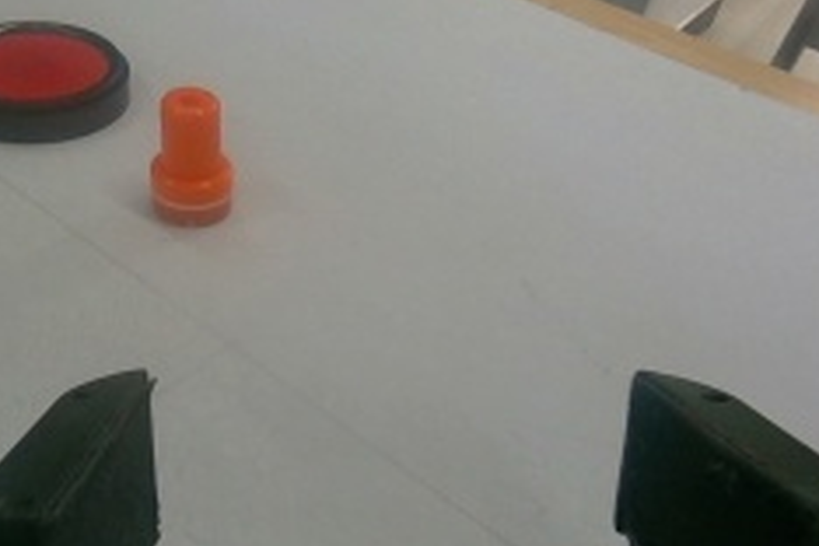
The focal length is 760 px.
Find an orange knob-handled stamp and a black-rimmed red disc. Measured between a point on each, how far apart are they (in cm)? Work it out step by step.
Orange knob-handled stamp: at (190, 166), depth ≈ 23.1 cm
Black-rimmed red disc: at (26, 75), depth ≈ 27.3 cm
Gap in the image plane ≈ 8.1 cm
Depth gap = 27.3 - 23.1 = 4.2 cm
Straight-line distance = sqrt(gap in the image plane^2 + depth gap^2) = sqrt(8.1^2 + 4.2^2) = 9.1 cm
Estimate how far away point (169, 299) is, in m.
0.22
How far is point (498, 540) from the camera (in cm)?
17.7
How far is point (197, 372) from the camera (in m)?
0.20
